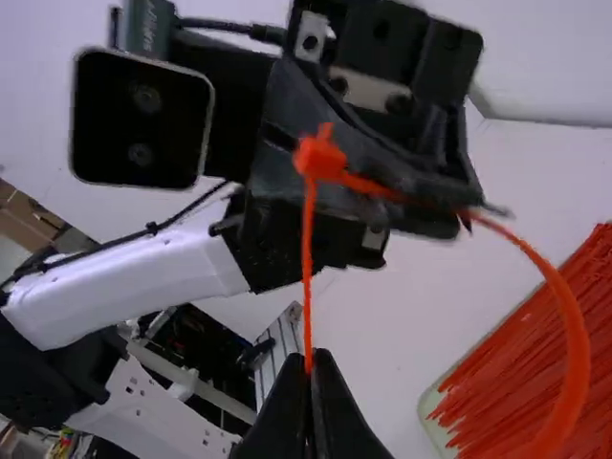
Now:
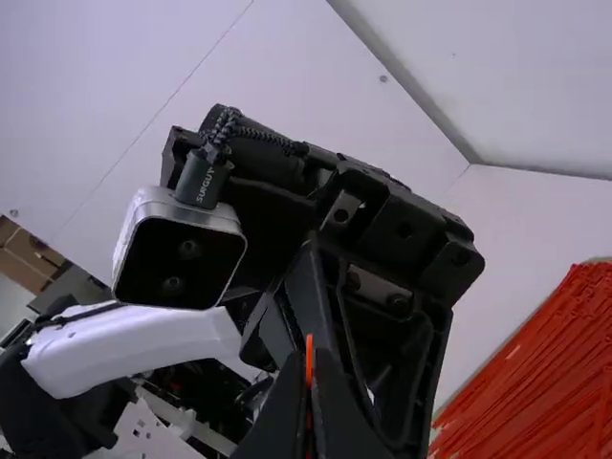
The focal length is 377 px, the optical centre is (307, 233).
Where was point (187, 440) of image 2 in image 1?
[187, 400]
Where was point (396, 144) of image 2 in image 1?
hidden
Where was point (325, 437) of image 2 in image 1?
on the gripper
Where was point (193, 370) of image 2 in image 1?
[195, 328]
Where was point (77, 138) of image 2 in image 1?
[62, 86]
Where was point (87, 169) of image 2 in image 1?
hidden
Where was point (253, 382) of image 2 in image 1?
[254, 343]
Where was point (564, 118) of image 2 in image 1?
[599, 61]
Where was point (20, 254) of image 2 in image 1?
[18, 216]
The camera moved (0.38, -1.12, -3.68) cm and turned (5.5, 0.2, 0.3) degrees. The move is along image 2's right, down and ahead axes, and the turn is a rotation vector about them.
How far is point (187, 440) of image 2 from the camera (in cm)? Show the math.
In image 1: (187, 400)
Lens distortion: small
With the camera's turn undone = (187, 400) rotated by (-5.5, -0.2, -0.3) degrees = (181, 446)
Shift in x = 181 - 187 = -6 px, too small to triangulate
Depth by eye ≈ 116.2 cm
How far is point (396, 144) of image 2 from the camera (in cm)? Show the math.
In image 1: hidden, so can't triangulate
Depth by eye ≈ 86.7 cm
